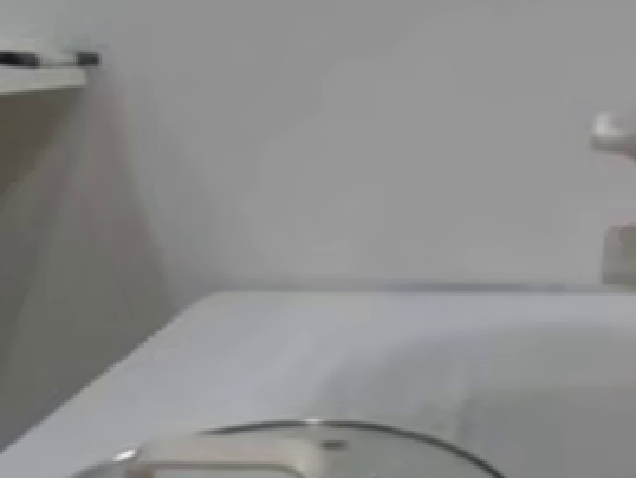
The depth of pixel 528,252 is 70 centimeters.
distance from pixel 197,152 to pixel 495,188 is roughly 28 centimeters
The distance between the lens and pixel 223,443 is 34 centimeters.
